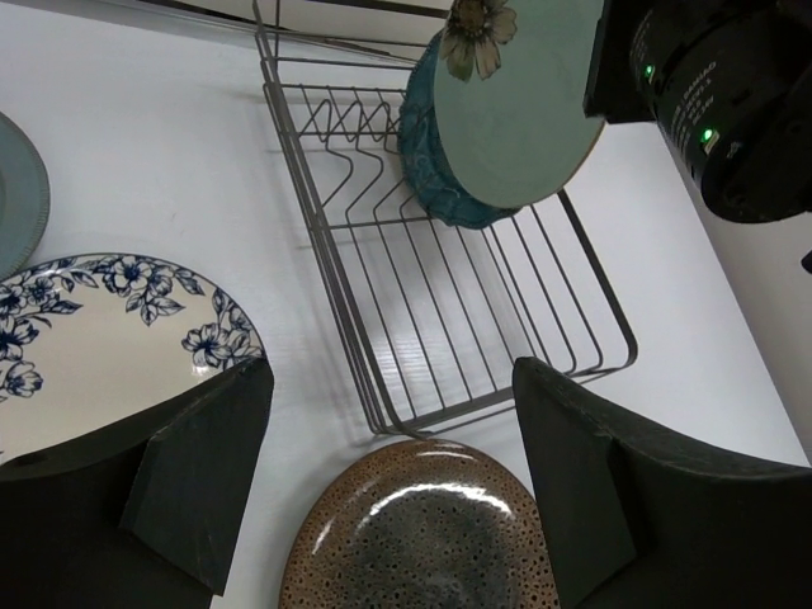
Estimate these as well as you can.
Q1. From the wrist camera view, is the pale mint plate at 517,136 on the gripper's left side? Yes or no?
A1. No

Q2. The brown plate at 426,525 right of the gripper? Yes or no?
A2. Yes

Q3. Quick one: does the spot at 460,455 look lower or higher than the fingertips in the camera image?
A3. Lower

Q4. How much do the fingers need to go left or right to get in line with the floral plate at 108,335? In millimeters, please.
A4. Left by 217 mm

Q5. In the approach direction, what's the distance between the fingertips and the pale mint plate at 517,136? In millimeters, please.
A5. Approximately 274 mm

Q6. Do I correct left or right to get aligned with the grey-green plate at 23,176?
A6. Left

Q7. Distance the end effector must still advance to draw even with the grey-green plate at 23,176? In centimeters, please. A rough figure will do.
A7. Approximately 24 cm

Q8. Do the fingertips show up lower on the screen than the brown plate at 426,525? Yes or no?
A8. No

